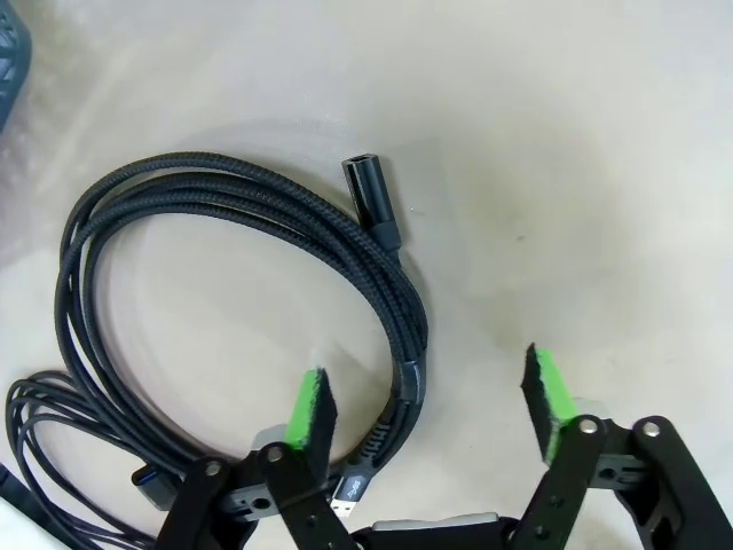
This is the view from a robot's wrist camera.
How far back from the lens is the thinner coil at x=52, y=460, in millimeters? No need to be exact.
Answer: Looks like 231 mm.
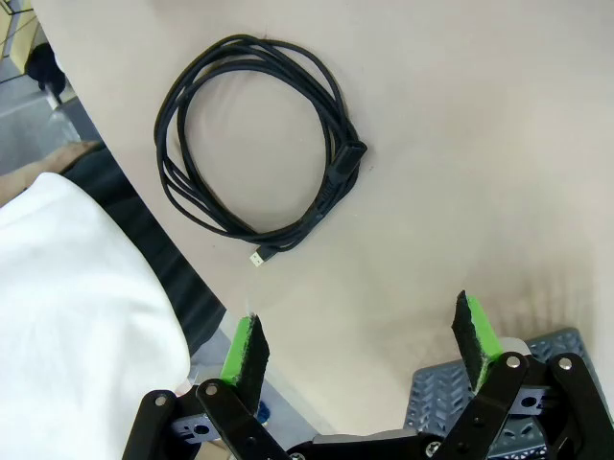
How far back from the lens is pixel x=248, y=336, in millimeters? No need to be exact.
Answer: Looks like 127 mm.
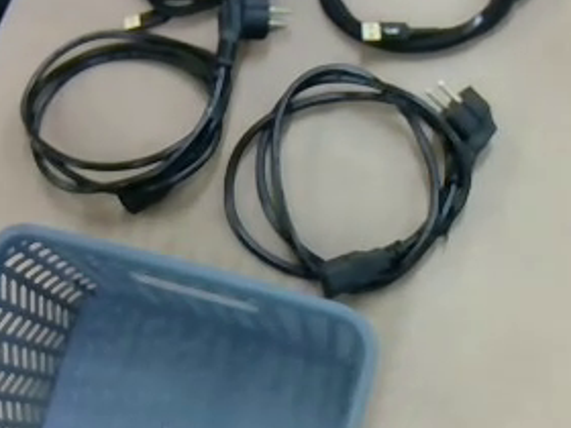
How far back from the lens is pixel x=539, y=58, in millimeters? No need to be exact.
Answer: Looks like 532 mm.
